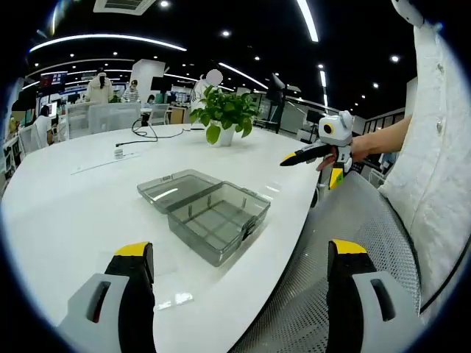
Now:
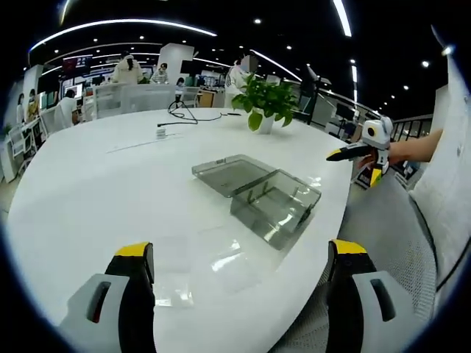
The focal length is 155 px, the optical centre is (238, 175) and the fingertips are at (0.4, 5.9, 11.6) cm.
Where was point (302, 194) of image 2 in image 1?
[250, 205]
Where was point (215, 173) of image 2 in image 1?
[160, 191]
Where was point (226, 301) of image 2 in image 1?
[159, 318]
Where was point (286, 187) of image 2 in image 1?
[234, 199]
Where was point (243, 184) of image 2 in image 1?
[179, 199]
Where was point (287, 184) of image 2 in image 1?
[235, 196]
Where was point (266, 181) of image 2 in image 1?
[209, 194]
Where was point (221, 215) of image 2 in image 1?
[160, 233]
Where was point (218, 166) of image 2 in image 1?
[164, 183]
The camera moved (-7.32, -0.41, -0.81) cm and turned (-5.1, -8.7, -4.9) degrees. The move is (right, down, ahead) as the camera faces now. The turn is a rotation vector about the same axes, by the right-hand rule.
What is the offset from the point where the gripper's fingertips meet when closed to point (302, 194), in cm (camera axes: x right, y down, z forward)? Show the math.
Same point in image 1: (250, 205)
Lens distortion: too large to triangulate
Depth by eye ≈ 32.8 cm
Right of the camera ≈ 14.2 cm
Down from the camera ≈ 4.2 cm
From the fingertips = (right, down, depth) − fingertips = (14.2, 4.2, 32.8) − (0.4, 5.9, 11.6) = (13.8, -1.7, 21.2) cm
Between the fingers? no
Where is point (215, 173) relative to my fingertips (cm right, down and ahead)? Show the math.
Same point in image 1: (160, 191)
Lens distortion: too large to triangulate
Depth by eye ≈ 32.8 cm
Right of the camera = (x − centre x) × depth ÷ focal length = (215 − 238) × 32.8 ÷ 155 = -4.9 cm
Down from the camera = (y − centre y) × depth ÷ focal length = (173 − 175) × 32.8 ÷ 155 = -0.4 cm
From the fingertips = (right, down, depth) − fingertips = (-4.9, -0.4, 32.8) − (0.4, 5.9, 11.6) = (-5.3, -6.3, 21.2) cm
Between the fingers? no
